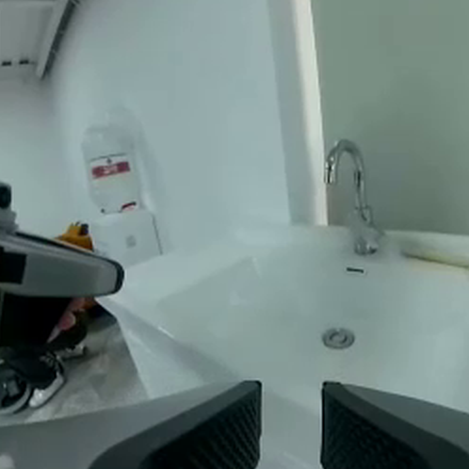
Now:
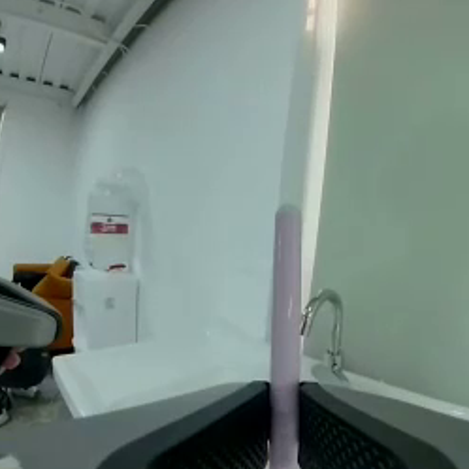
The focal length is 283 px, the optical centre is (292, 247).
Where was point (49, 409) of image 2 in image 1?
[101, 360]
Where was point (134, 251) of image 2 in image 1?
[141, 186]
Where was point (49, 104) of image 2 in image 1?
[14, 84]
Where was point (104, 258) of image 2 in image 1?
[114, 201]
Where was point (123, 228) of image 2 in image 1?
[124, 166]
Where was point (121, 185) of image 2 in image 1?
[111, 125]
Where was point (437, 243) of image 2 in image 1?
[441, 94]
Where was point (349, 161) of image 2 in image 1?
[338, 34]
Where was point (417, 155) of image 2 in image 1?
[406, 14]
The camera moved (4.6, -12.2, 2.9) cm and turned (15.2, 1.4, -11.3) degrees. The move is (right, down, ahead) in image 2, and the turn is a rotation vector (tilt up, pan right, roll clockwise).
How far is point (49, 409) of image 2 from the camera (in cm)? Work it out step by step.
Match in image 1: (101, 360)
Lens distortion: too large to triangulate
Depth ≈ 123.4 cm
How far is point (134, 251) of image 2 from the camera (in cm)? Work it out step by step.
Match in image 1: (141, 186)
Lens distortion: too large to triangulate
Depth ≈ 145.2 cm
